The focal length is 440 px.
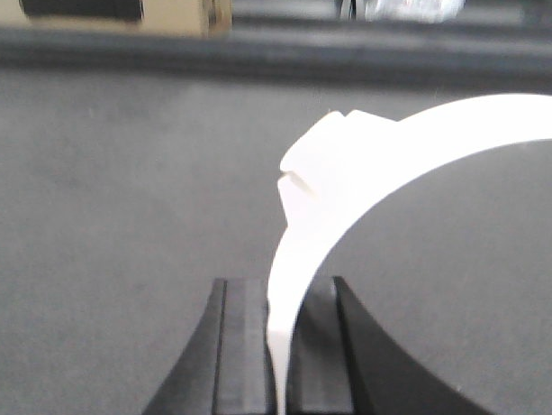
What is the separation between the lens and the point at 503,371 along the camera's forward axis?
1.276 ft

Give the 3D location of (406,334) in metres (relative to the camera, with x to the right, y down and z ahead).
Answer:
(0.121, 0.117, 0.421)

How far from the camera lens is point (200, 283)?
0.47m

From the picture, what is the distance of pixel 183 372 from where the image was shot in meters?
0.08

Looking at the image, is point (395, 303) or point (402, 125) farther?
point (395, 303)

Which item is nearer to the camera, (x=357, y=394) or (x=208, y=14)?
(x=357, y=394)

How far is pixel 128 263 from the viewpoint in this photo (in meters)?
0.50

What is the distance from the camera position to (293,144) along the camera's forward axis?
67.7 centimetres

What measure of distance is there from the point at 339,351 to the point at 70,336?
40.6 centimetres

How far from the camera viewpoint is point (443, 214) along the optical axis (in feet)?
1.79

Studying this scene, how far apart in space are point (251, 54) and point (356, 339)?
811 mm

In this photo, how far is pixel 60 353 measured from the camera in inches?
16.31

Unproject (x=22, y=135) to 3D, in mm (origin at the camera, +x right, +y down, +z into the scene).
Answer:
(-405, -115, 717)

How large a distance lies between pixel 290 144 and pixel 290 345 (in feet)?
1.97

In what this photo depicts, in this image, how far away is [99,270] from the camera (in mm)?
492

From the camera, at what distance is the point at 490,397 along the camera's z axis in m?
0.37

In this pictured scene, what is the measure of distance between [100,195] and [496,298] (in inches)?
19.11

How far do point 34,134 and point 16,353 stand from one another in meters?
0.42

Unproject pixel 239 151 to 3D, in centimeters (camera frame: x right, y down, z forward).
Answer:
(-5.6, -8.5, 66.7)

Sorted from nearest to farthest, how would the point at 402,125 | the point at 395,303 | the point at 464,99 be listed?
1. the point at 402,125
2. the point at 395,303
3. the point at 464,99

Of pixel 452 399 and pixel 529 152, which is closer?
pixel 452 399

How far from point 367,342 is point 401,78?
32.14 inches

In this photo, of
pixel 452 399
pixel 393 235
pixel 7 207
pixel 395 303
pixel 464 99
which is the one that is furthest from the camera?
pixel 464 99
